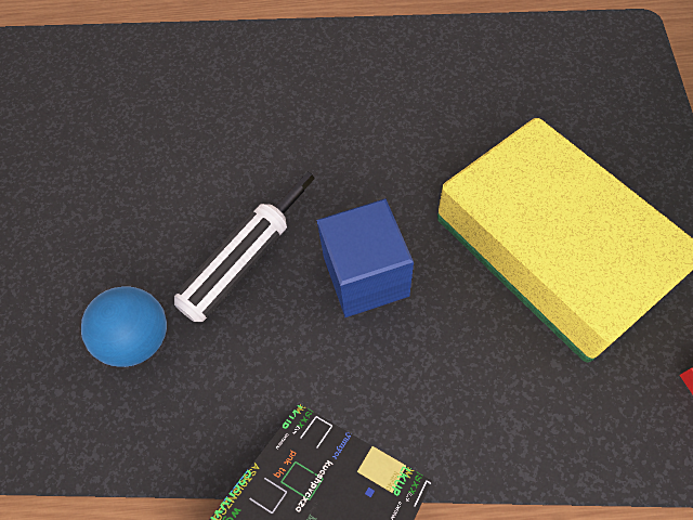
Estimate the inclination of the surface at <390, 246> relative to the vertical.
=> 90°
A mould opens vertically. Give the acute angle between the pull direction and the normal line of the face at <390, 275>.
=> 89°
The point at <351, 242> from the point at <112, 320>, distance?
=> 11.8 cm
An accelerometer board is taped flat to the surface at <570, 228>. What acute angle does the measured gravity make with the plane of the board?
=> 90°
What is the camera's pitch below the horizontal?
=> 63°
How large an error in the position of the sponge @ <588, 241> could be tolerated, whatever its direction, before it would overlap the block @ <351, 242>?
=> 3.2 cm
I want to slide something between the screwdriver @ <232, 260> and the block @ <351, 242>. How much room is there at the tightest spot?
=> 2.5 cm
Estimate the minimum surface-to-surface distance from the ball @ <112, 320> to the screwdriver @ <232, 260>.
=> 0.6 cm
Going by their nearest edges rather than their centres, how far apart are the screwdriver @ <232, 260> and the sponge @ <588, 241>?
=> 7.3 cm
